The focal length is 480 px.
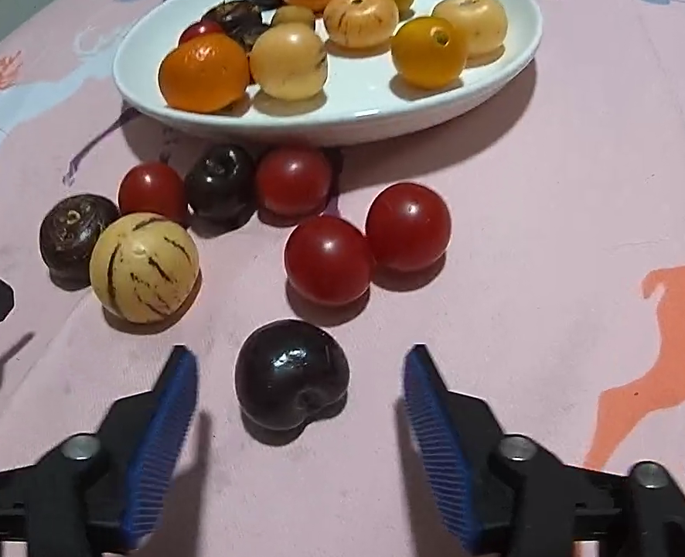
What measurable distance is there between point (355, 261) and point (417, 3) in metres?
0.242

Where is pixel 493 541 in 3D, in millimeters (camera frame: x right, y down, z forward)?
(25, 43, 67)

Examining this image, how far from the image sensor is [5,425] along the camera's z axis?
141 millimetres

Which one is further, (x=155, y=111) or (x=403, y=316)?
(x=155, y=111)

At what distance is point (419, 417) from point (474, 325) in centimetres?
5.6

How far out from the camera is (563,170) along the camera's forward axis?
195 mm

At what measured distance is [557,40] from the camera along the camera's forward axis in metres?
0.271

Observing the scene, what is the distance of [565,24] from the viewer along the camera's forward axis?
0.287 m

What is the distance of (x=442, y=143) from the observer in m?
0.211

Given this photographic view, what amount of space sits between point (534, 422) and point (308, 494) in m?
0.070

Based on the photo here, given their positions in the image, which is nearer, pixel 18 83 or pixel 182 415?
pixel 182 415

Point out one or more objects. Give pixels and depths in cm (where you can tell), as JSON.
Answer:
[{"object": "white plate", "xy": [512, 49]}, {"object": "striped yellow melon", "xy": [143, 268], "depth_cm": 15.0}, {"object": "dark brown round fruit", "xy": [73, 237], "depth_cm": 17.2}, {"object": "dark plum", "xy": [220, 182], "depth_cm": 18.0}]

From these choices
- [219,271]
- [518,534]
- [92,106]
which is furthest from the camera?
[92,106]

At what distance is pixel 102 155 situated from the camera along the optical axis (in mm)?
236

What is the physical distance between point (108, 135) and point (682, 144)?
1.065ft

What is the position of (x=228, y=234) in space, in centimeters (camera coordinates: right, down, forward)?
(-4.7, -1.8, 19.1)

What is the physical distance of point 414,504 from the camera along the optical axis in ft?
0.401

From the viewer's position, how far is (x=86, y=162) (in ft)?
0.768
